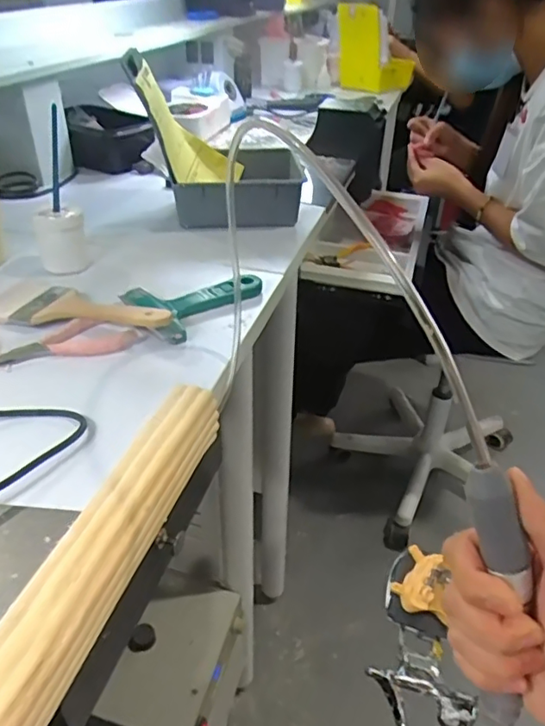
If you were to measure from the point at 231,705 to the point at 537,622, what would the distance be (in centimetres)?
91.0

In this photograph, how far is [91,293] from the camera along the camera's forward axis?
608 millimetres

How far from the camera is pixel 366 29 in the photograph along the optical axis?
4.292ft

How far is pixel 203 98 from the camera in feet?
3.532

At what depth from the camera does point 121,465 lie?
1.302 feet

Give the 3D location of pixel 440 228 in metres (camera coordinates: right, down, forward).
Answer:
(0.353, -0.284, 1.182)

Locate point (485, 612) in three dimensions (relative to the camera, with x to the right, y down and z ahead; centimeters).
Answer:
(10.0, 11.6, 26.2)

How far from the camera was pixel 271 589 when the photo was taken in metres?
1.156

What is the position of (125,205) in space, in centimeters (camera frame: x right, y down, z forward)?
(-21.2, -22.7, 80.9)

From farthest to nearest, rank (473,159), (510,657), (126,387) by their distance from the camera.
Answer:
(473,159) → (126,387) → (510,657)

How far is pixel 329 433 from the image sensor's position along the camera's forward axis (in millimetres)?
1444

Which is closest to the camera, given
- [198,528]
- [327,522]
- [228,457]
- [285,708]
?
[228,457]

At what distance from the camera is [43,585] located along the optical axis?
1.038 feet

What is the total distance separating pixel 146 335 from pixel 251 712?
809 millimetres

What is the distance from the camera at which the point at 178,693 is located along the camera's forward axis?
0.718 metres

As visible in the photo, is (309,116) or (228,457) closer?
(228,457)

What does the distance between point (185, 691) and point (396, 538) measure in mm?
682

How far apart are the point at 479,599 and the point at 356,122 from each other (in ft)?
2.846

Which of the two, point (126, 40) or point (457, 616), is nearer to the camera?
point (457, 616)

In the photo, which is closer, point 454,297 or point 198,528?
point 198,528

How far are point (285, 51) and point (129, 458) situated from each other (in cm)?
128.4

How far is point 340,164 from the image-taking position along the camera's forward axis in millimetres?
963

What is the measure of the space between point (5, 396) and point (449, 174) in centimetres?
80.9
